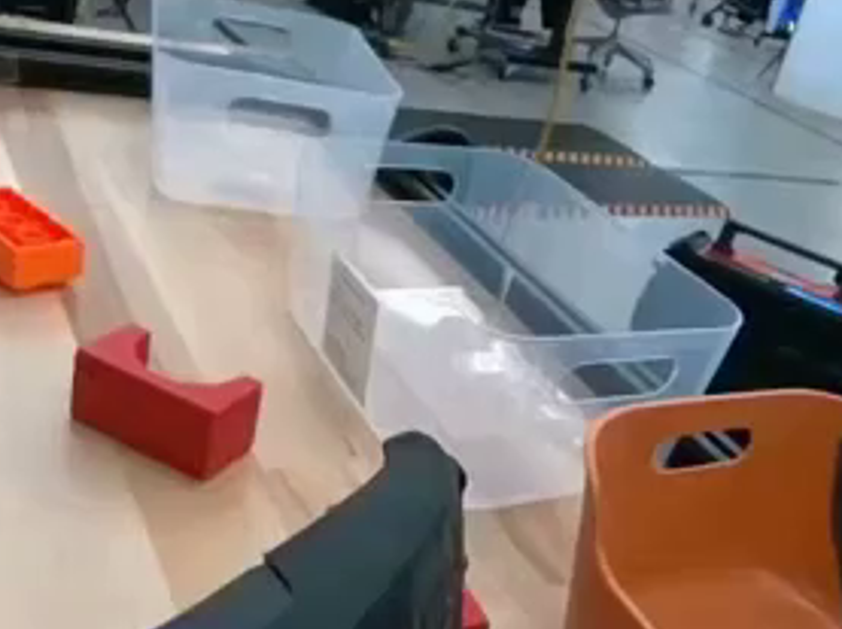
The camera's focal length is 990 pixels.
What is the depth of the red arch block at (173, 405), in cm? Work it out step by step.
Actual span ≈ 6.8 cm
Endpoints: (77, 361), (251, 441)
Span in the image = √((251 - 77)² + (441 - 361)²) = 192 px
Distance = focal length × actual span / span in the image = 990 × 6.8 / 192 = 35.1 cm
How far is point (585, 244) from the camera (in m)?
0.511
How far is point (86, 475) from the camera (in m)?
0.337
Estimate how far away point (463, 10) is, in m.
5.411
